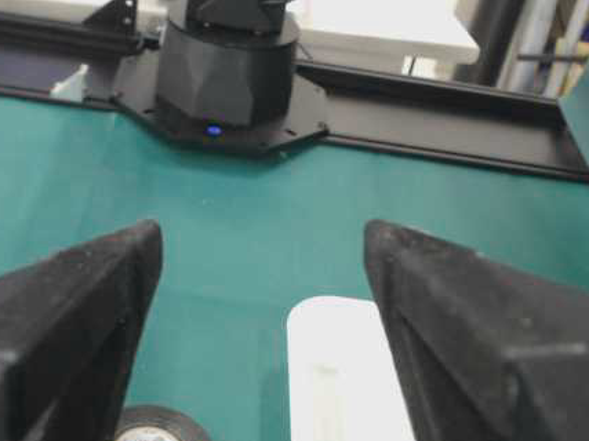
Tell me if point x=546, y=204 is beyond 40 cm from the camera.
yes

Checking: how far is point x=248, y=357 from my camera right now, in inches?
22.6 in

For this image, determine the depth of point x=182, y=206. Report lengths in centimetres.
71.6 cm

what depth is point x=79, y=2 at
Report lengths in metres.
1.177 m

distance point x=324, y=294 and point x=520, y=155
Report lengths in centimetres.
36.1 cm

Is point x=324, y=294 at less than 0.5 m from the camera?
no

